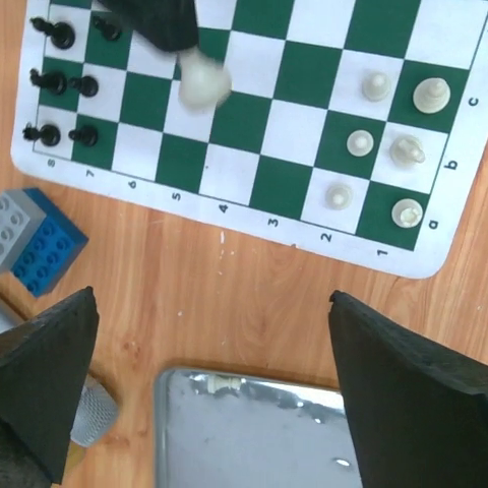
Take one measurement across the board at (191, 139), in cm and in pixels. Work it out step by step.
Actual size ≈ 34.4 cm
Edge pixels: (12, 139), (487, 139)
Apparent size = 487 - 12 = 475 px
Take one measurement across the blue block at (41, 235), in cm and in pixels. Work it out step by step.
Actual size ≈ 5.9 cm
Edge pixels: (13, 264), (63, 214)
Apparent size = √((63 - 13)² + (264 - 214)²) = 71 px
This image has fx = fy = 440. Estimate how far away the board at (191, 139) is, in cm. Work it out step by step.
Depth = focal length · actual size / apparent size = 440 · 34.4 / 475 = 31.9 cm
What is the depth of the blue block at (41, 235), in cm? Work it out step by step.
Depth = focal length · actual size / apparent size = 440 · 5.9 / 71 = 36.6 cm
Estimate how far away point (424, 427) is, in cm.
8.4
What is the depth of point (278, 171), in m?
0.30
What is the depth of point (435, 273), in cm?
27.9
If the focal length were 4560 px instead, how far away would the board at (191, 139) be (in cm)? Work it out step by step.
Depth = focal length · actual size / apparent size = 4560 · 34.4 / 475 = 330.2 cm
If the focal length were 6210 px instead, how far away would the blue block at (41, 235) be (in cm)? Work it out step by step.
Depth = focal length · actual size / apparent size = 6210 · 5.9 / 71 = 516.0 cm
